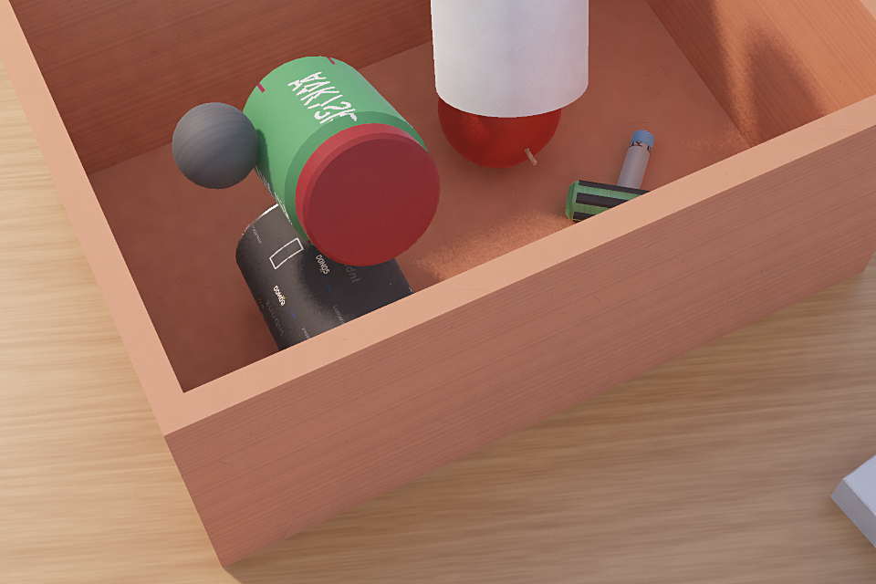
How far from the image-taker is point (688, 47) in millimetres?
841

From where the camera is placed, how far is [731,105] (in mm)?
820

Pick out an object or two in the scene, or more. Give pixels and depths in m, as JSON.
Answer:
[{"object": "ball", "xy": [215, 145], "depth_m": 0.638}]

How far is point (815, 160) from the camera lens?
0.626m

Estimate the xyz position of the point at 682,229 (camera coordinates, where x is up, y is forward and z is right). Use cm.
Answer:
(2.7, 62.1, 10.7)

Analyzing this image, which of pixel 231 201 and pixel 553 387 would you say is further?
pixel 231 201

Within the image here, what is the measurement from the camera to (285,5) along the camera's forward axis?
2.518 ft

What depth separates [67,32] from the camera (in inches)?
27.92

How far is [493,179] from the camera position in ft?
2.654

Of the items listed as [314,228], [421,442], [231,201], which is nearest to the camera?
[314,228]

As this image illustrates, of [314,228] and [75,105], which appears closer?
[314,228]

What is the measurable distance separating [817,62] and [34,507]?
454 millimetres

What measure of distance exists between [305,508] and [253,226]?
0.144 metres

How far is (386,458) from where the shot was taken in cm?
68.5

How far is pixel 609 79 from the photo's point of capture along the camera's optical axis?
84.2cm

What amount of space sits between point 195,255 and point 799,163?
0.337m

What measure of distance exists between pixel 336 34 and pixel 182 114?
0.322ft

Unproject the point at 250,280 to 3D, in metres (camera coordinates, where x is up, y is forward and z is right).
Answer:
(0.006, 0.725, -0.096)
